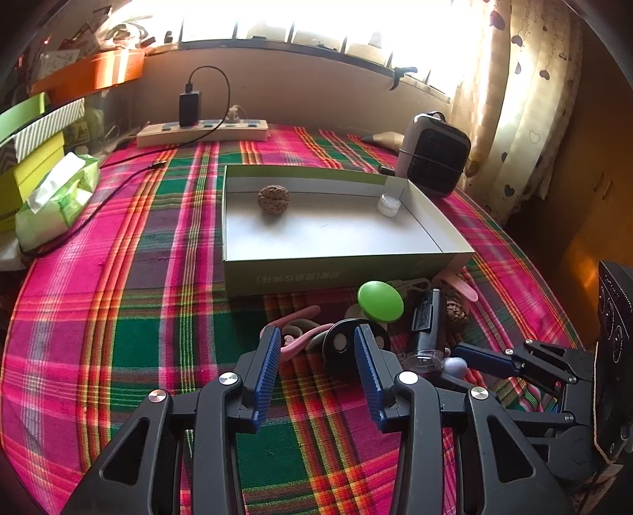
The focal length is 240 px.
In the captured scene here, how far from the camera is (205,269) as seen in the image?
0.580 ft

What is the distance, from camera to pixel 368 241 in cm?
24.5

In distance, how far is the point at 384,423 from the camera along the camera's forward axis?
2.49 inches

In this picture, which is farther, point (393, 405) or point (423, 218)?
point (423, 218)

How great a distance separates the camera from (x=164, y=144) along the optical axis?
0.335m

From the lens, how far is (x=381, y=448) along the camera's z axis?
0.114m

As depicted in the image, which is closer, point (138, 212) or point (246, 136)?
point (138, 212)

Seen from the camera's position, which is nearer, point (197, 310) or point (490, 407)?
point (490, 407)

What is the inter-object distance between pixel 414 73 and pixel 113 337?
85.4 centimetres

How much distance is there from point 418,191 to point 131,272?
1.083ft

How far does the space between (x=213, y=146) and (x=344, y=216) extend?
270mm

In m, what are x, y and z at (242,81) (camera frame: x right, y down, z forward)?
(-0.178, -0.455, 0.442)

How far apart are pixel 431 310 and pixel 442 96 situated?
775mm

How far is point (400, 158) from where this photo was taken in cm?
35.3

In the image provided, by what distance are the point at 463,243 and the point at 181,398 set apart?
275 mm

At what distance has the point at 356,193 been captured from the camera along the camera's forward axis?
0.302 meters

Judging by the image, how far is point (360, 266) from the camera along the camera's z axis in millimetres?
176

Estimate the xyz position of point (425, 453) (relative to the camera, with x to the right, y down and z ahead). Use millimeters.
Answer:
(27, 46, 44)

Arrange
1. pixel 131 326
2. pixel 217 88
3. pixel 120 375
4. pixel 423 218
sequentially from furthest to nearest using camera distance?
pixel 217 88
pixel 423 218
pixel 131 326
pixel 120 375

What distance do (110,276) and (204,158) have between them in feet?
0.774

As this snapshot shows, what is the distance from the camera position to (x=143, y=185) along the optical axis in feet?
0.772

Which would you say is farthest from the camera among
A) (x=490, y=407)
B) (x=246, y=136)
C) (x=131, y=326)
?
(x=246, y=136)

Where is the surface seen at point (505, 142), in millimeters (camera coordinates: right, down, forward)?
(692, -467, 599)
